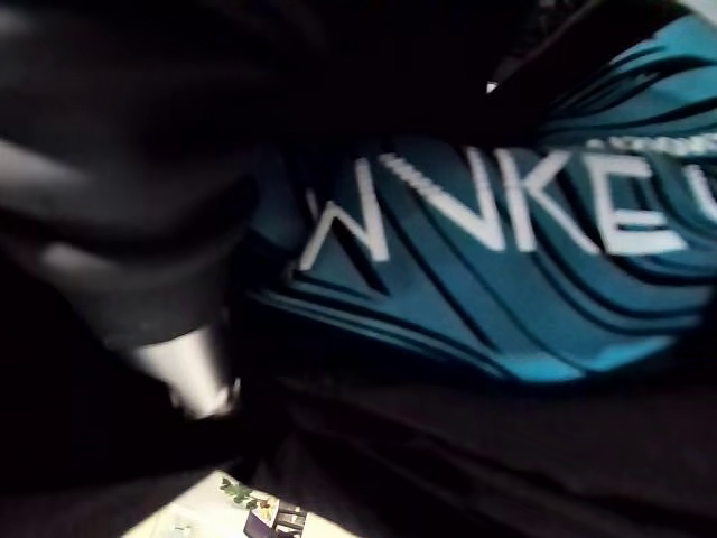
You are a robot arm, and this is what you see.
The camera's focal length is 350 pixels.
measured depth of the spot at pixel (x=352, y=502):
9.4 centimeters
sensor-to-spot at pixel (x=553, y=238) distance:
9.9 centimeters
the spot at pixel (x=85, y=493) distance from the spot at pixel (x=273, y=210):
7.6 centimeters
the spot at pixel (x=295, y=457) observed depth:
9.8 centimeters
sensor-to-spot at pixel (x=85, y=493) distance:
7.3 centimeters
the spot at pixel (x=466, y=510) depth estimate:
9.2 centimeters
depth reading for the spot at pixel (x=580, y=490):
8.7 centimeters
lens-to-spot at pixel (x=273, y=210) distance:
9.6 centimeters
